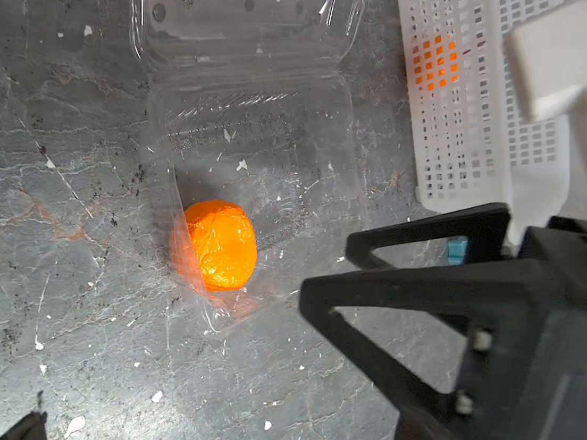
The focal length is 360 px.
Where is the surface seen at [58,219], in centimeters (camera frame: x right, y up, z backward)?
(-13.2, 0.0, -17.9)

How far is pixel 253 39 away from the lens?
0.29 meters

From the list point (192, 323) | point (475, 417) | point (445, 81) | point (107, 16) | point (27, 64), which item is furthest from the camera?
point (445, 81)

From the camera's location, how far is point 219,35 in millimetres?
265

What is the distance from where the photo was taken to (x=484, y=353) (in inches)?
4.92

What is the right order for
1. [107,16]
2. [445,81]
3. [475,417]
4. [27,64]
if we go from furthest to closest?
[445,81], [107,16], [27,64], [475,417]

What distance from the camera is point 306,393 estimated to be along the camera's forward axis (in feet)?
1.08

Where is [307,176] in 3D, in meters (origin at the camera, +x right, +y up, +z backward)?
(0.009, 0.037, -0.336)

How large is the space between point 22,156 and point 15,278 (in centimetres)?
6.1

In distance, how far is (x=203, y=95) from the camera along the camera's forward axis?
254mm

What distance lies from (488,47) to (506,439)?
0.35 meters

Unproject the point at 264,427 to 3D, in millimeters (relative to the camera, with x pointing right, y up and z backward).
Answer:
(-25, -162, -292)

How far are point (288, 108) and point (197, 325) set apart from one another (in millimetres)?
188

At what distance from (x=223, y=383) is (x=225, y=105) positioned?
198 mm

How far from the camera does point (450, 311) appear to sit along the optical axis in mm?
129

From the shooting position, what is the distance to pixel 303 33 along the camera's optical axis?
335 millimetres

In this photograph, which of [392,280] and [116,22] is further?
[116,22]

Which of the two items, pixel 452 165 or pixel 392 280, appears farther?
pixel 452 165

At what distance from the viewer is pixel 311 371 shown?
0.34 m

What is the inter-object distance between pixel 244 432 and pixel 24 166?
0.784 ft

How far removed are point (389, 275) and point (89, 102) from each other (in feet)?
0.60

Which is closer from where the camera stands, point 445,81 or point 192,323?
point 192,323

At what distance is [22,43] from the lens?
0.553ft
